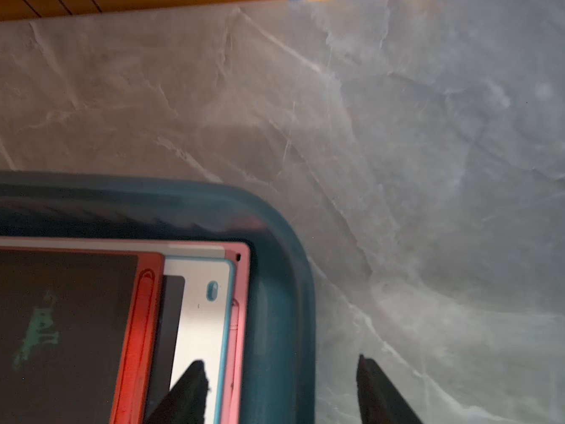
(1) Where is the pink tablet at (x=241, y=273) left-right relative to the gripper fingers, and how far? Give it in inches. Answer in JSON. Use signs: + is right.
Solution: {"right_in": -1.1}
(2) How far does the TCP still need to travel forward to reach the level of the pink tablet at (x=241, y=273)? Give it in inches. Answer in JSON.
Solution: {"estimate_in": 3.1}
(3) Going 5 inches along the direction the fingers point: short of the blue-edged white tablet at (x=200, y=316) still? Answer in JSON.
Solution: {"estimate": false}
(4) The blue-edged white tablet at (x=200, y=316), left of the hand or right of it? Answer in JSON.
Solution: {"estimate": "left"}
